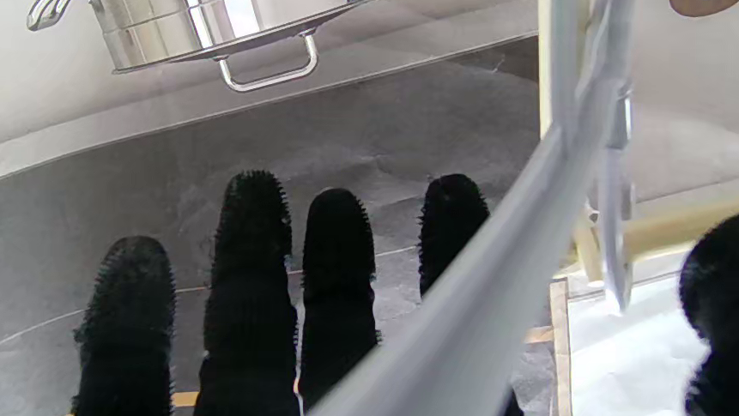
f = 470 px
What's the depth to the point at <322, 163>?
I'd estimate 439 millimetres.
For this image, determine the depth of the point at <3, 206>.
Somewhere near 448 millimetres.
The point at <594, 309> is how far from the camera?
The point at <594, 309> sits about 507 millimetres away.
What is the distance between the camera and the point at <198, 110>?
Looks like 428 millimetres.
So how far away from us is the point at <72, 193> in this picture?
461 millimetres from the camera.
